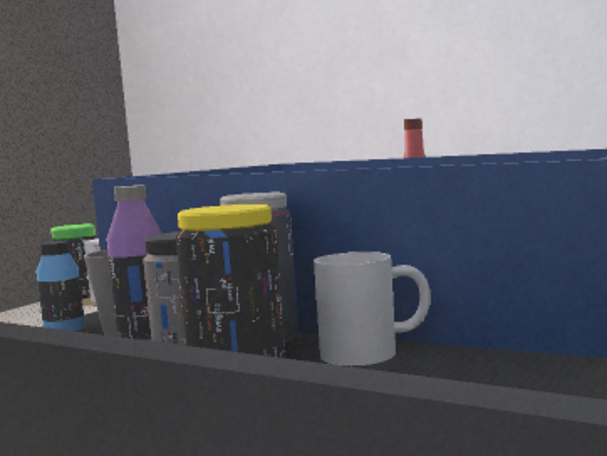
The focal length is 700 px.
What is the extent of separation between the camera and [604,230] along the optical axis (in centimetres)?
57.0

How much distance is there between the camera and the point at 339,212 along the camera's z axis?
0.703 meters

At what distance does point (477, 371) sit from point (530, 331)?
0.245 ft

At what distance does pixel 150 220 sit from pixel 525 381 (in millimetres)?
392

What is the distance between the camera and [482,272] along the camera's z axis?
0.632 m

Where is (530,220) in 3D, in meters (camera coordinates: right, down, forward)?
(0.199, -0.007, 0.602)

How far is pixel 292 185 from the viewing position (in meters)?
0.729

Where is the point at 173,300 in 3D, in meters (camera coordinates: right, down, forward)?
(-0.119, 0.067, 0.660)

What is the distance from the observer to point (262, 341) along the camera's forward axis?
0.600 meters

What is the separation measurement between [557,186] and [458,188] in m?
0.089

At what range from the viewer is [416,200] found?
65.7cm

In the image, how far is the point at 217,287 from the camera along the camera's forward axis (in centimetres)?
58.6

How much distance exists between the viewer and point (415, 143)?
3.724ft

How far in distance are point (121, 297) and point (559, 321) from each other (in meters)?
0.417

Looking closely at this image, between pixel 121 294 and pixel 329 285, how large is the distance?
0.722ft

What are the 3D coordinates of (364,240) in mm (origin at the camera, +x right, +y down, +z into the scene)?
(60, 12, 692)

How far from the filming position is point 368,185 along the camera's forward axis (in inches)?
26.88
